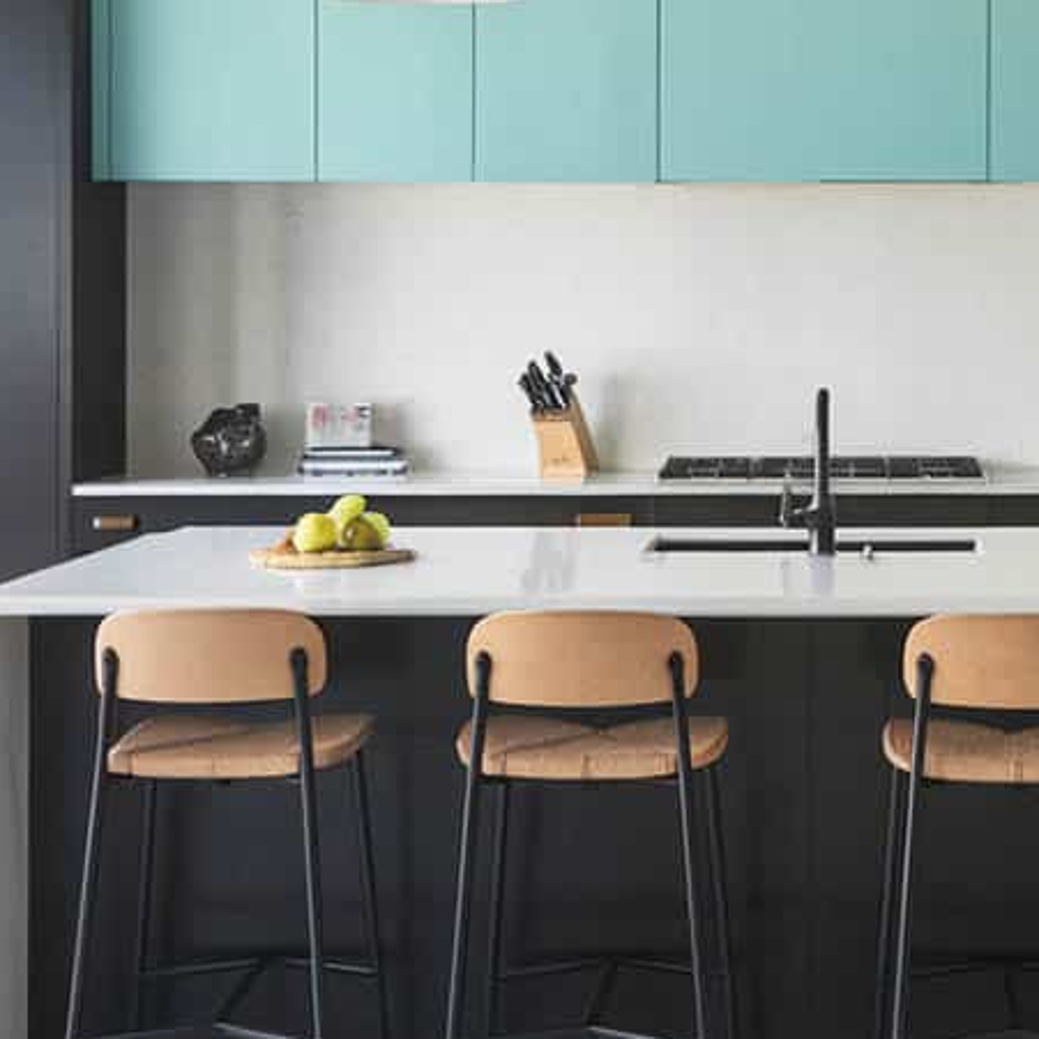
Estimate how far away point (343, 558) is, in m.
4.236
